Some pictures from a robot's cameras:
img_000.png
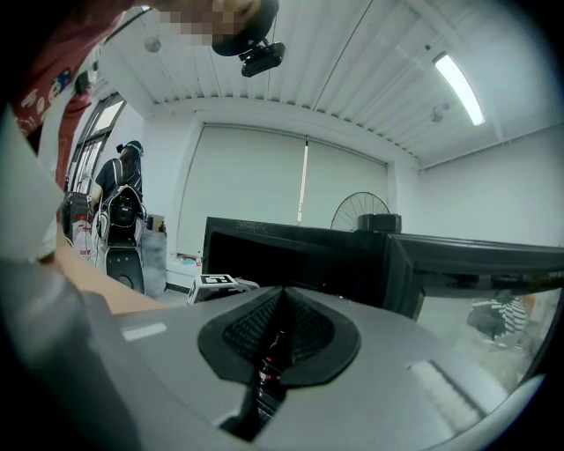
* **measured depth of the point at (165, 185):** 1.4 meters.
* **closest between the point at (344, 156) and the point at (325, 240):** The point at (325, 240).
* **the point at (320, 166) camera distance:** 1.9 meters.
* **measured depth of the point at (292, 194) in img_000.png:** 1.9 meters.
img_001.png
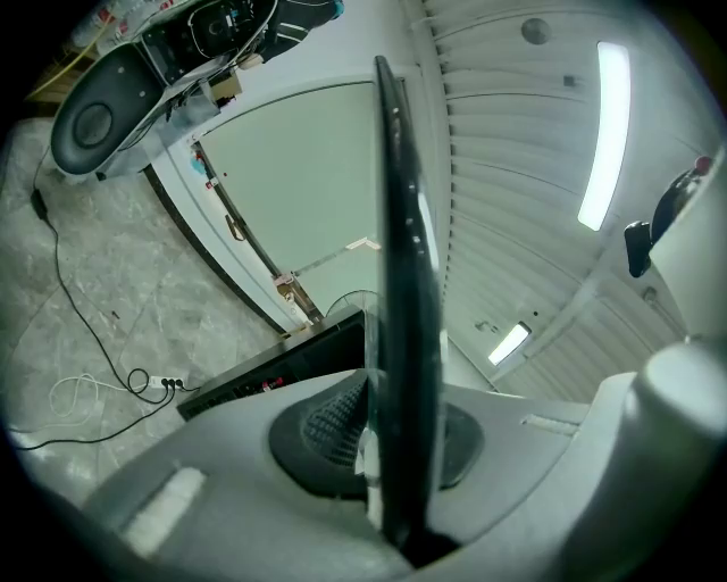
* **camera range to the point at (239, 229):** 1.4 meters.
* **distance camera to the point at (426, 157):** 1.7 meters.
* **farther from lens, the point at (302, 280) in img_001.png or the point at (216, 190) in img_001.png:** The point at (302, 280) in img_001.png.
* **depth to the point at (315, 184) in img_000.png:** 1.9 meters.
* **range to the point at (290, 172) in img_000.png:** 1.9 meters.
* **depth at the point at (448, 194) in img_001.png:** 2.0 meters.
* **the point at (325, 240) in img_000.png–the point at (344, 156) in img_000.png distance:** 2.4 meters.
